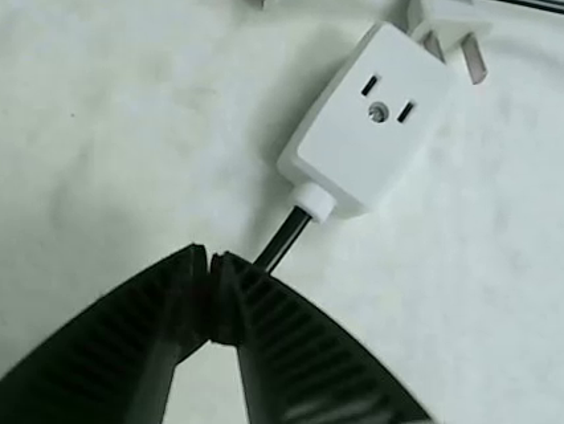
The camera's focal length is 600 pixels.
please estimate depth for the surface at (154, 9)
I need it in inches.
6.8 inches
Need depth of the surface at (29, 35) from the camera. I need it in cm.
16.3 centimetres
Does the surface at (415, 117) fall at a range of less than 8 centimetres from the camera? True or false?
false
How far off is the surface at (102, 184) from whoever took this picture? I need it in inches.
6.4 inches
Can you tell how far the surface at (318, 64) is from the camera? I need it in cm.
18.4 centimetres
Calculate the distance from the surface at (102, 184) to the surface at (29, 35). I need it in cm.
4.8 centimetres
